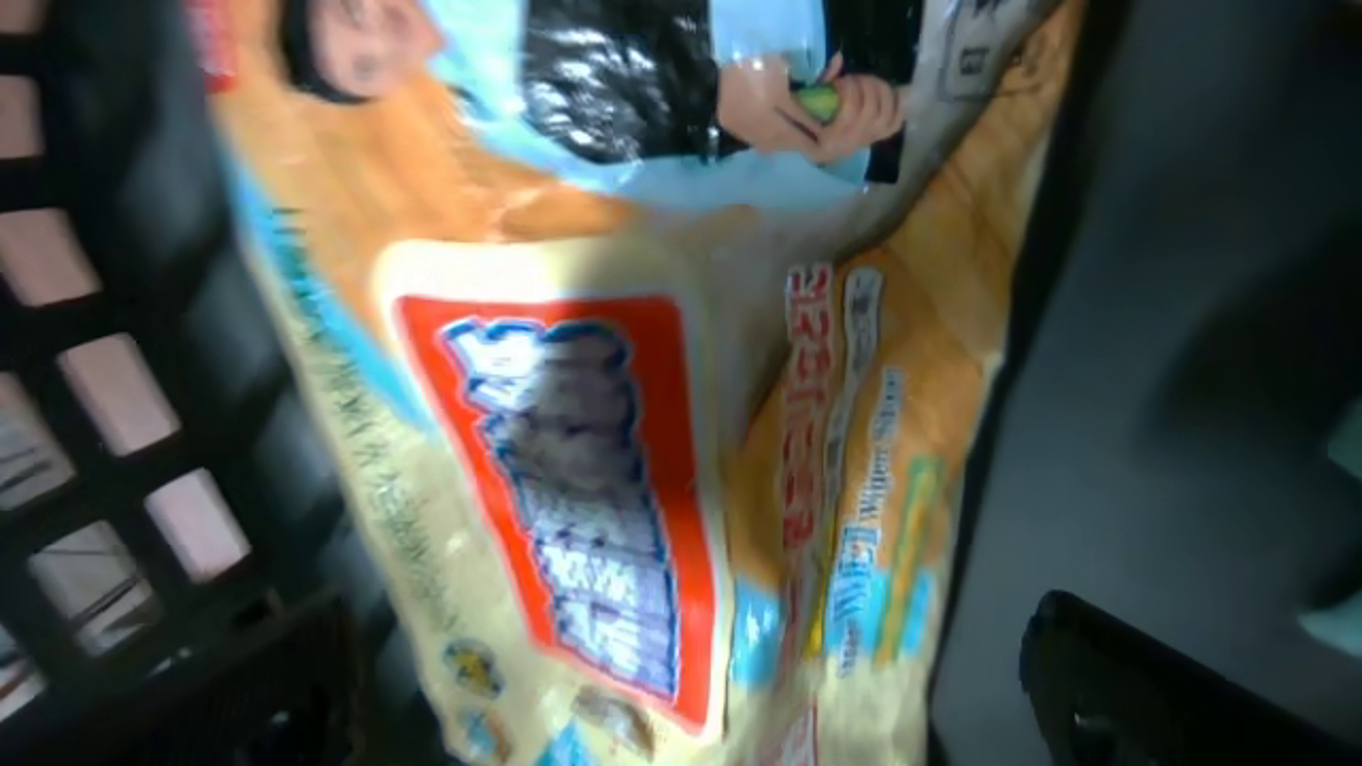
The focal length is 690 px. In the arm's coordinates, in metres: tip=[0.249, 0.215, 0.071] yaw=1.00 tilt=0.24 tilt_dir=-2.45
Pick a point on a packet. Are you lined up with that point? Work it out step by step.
Packet: at (620, 428)
Spot straight below the gripper: (702, 565)
Gap right in the picture ~ -0.012 m
Gap up in the picture ~ 0.023 m
Picture right, in the arm's axes = (cos(yaw), sin(yaw)) = (cos(1.00), sin(1.00)) = (0.540, 0.841)
Picture up, in the arm's axes = (-sin(yaw), cos(yaw)) = (-0.841, 0.540)
Move = gap right * picture right + gap up * picture up = -0.012 * (0.540, 0.841) + 0.023 * (-0.841, 0.540) = (-0.026, 0.002) m
New position = tip + move = (0.249, 0.215) + (-0.026, 0.002) = (0.223, 0.217) m
Length of the move = sqrt((-0.026)**2 + 0.002**2) = 0.026 m
Lined up (within 0.02 m)? 0.026 >= 0.02, so no
